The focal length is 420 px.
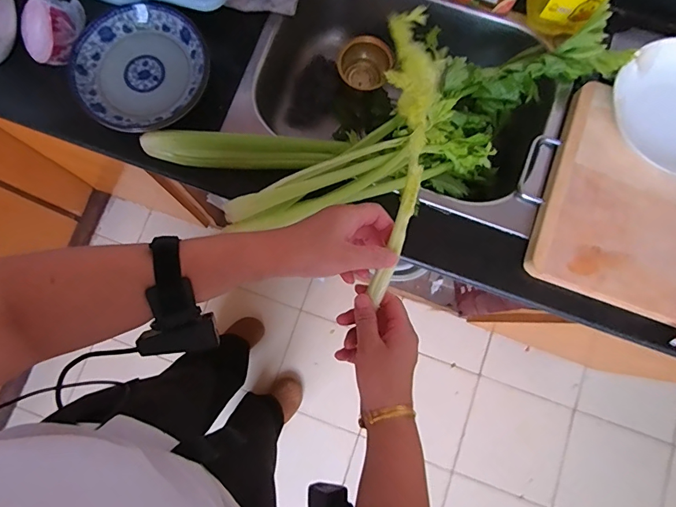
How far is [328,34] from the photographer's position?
2.535 feet

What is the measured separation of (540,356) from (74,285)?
149.9cm

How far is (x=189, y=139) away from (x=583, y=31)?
0.570 meters

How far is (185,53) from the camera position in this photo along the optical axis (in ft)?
1.999

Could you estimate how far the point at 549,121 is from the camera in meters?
0.680

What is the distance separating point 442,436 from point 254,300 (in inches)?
29.91

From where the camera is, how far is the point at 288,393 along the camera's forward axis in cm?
133.6

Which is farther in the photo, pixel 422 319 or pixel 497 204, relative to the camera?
pixel 422 319

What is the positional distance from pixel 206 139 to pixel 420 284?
2.831ft

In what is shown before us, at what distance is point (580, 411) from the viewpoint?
1.469m

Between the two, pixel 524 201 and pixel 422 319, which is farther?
pixel 422 319

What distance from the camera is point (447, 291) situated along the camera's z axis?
1277 millimetres

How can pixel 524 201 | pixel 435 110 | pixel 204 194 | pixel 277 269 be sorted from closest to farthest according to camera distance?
1. pixel 277 269
2. pixel 435 110
3. pixel 524 201
4. pixel 204 194

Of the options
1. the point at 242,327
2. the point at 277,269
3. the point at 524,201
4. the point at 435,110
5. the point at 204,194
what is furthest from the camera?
the point at 242,327

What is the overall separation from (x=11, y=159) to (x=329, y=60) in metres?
0.945

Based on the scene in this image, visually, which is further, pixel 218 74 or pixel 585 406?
pixel 585 406

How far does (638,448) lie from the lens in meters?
1.468

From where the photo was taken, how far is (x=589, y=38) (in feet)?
1.996

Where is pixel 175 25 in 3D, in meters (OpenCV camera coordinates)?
(-0.247, -0.346, 0.603)

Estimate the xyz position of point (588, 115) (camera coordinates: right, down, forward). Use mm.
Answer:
(358, -201, 637)

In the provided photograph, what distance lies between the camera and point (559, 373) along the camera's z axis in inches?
58.21

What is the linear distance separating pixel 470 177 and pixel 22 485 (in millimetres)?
661

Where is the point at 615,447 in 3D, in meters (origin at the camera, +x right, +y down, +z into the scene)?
(0.895, 0.629, 1.459)
